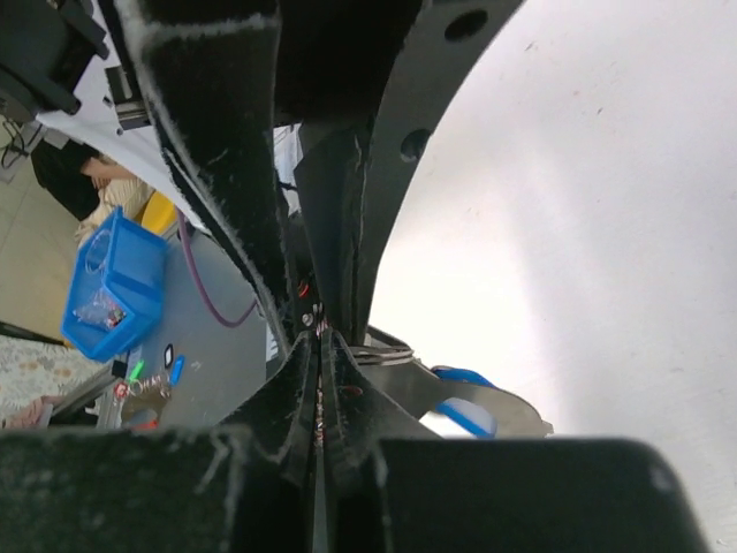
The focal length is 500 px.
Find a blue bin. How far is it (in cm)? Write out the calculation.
Location: (119, 267)
Edges: (100, 361), (135, 223)
Span in the image = sqrt((135 - 100)^2 + (361 - 223)^2) = 142 px
True span: about 25.7 cm
Depth = focal length * true span / span in the image = 500 * 25.7 / 142 = 90.5 cm
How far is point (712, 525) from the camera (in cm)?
26.2
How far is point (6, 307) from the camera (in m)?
2.417
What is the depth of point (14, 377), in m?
2.274
